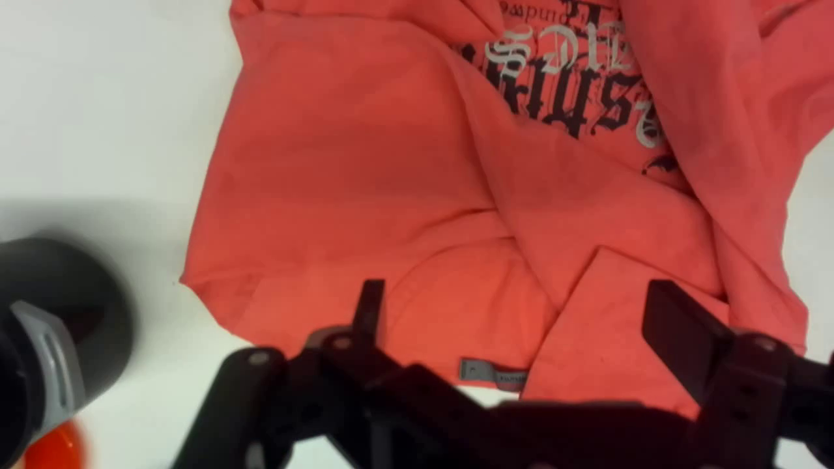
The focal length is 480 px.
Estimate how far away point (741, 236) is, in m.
0.25
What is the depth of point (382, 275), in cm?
28.4
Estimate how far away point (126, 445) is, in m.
0.32
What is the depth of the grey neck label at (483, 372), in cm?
28.9
